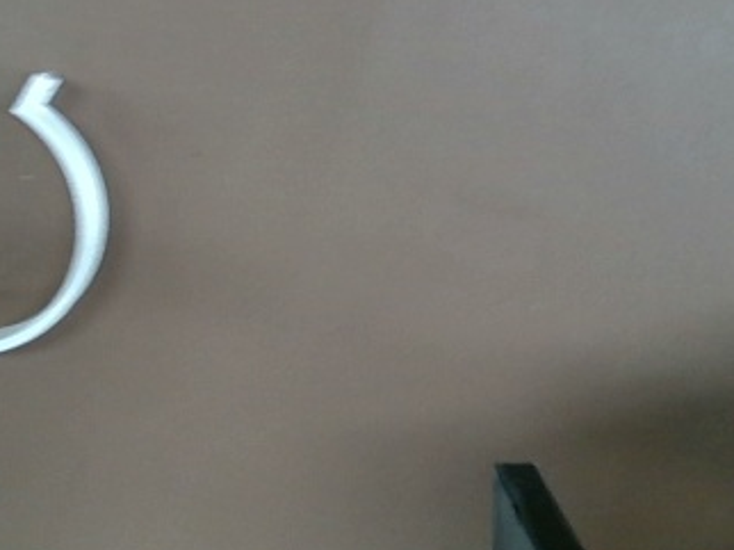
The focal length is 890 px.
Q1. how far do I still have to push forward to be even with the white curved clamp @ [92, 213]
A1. The white curved clamp @ [92, 213]: 33.9 centimeters.

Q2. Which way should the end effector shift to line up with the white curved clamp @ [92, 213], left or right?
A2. For the white curved clamp @ [92, 213], it's left.

